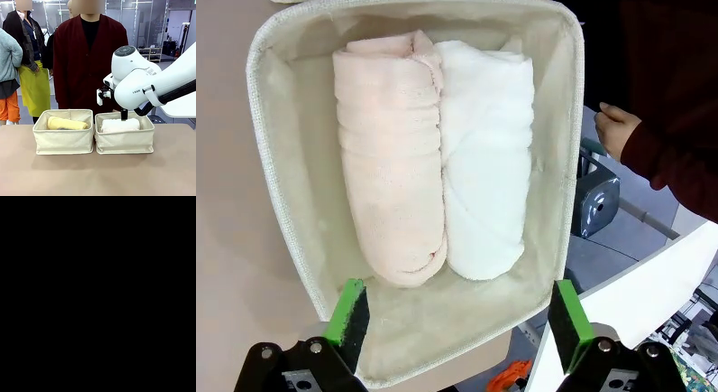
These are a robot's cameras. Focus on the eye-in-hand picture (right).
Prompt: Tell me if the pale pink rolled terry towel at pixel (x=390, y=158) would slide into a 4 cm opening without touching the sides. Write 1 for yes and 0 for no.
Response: 0

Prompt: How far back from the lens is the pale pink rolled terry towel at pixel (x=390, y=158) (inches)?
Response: About 8.7 in from the camera.

